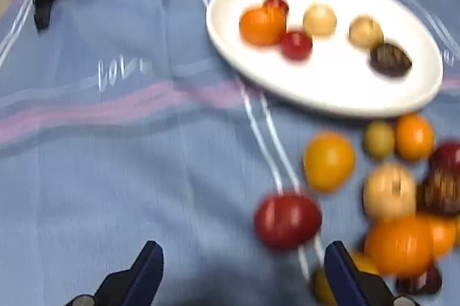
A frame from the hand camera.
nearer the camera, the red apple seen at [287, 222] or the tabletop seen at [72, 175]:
red apple
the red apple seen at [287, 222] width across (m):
0.04
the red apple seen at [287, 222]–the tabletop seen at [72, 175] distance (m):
0.17
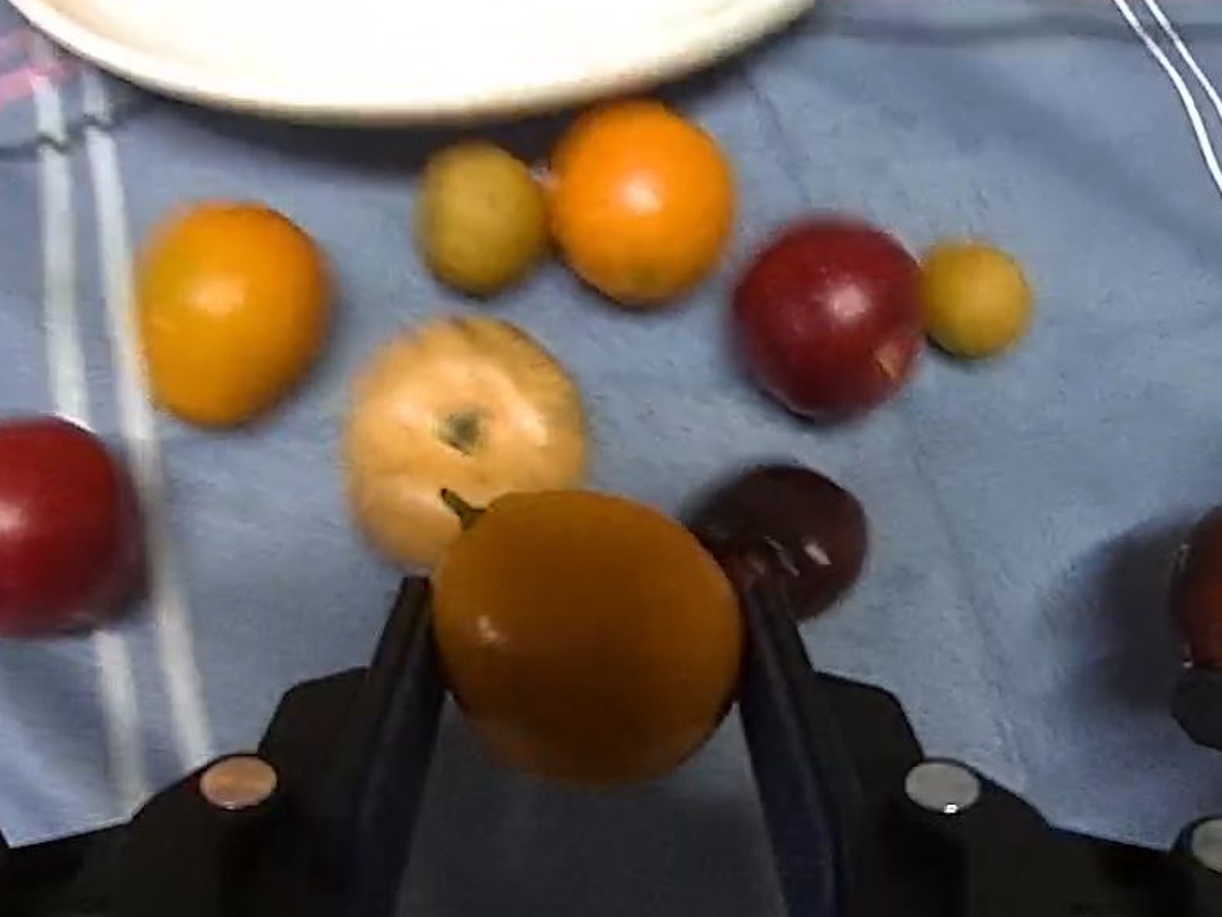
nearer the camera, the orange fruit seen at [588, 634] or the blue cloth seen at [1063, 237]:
orange fruit
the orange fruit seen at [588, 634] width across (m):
0.03
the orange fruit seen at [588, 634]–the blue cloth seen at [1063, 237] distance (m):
0.18
